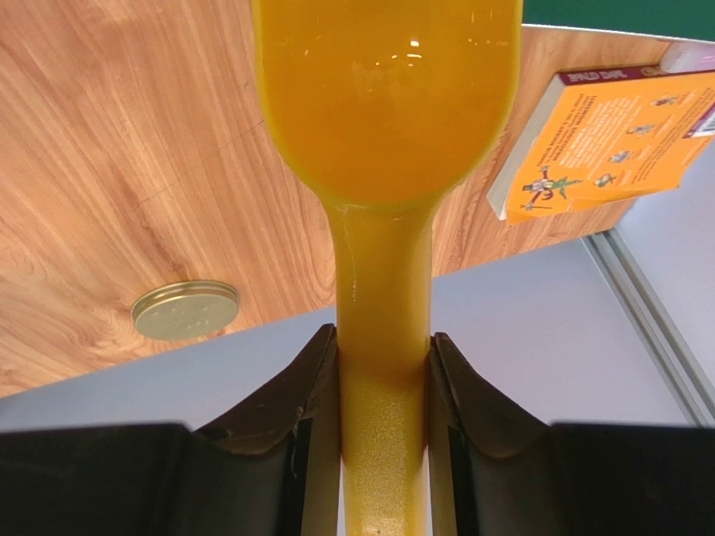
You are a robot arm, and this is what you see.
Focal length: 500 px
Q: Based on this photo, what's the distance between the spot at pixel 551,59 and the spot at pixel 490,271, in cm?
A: 35 centimeters.
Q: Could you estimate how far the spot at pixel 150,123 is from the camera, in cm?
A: 26 centimeters.
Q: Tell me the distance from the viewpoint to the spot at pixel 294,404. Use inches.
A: 3 inches.
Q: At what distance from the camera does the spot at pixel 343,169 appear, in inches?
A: 4 inches.
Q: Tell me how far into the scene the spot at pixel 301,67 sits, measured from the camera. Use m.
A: 0.10 meters.
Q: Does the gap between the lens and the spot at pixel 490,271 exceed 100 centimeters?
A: No.
